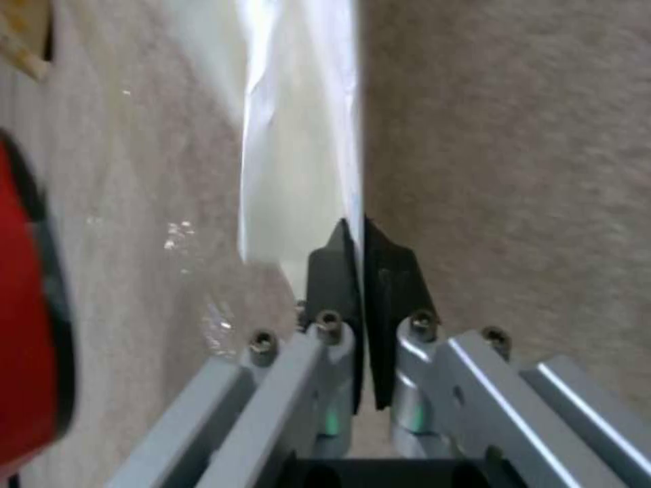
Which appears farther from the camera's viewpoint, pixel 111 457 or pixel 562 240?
pixel 111 457

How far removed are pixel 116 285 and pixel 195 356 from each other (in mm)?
188

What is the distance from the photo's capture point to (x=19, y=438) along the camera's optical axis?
0.610 feet

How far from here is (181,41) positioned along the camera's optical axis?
0.278 metres

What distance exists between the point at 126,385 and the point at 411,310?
16.31 inches

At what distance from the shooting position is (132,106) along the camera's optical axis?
1.139 ft

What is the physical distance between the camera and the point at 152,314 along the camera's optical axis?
334 mm

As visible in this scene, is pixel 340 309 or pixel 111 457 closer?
pixel 340 309

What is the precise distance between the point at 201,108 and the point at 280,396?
0.781ft

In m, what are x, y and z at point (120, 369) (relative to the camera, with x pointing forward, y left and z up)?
(0.402, 0.253, -0.116)

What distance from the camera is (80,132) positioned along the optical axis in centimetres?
47.1

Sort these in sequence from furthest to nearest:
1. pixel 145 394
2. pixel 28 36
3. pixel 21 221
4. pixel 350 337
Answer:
1. pixel 28 36
2. pixel 145 394
3. pixel 21 221
4. pixel 350 337

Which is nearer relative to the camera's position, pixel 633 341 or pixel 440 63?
pixel 633 341

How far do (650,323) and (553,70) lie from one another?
0.223 ft

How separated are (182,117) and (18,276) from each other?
0.489 ft

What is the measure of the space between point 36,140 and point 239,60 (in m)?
0.676

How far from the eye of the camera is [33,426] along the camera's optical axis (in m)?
0.189

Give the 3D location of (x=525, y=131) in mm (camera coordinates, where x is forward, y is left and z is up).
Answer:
(120, -73, 31)

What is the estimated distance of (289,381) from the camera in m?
0.070

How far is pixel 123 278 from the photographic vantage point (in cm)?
38.3

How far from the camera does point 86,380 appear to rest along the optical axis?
0.492 meters

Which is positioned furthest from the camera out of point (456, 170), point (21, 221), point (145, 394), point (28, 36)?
point (28, 36)

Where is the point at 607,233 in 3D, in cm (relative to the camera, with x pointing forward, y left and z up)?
(10.6, -9.1, 0.2)
